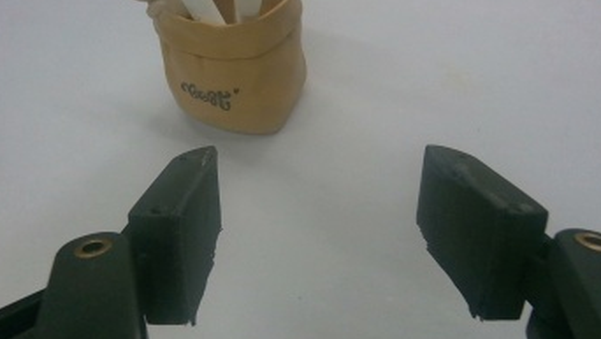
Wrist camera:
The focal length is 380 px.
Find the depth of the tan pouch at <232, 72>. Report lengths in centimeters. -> Approximately 19.3 cm.
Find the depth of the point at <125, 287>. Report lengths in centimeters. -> Approximately 5.9 cm.
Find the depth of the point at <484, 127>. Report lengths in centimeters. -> Approximately 22.9 cm.
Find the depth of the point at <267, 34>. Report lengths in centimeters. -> Approximately 18.2 cm.
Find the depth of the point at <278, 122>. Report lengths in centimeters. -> Approximately 22.7 cm.
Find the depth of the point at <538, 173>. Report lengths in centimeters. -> Approximately 20.7 cm.
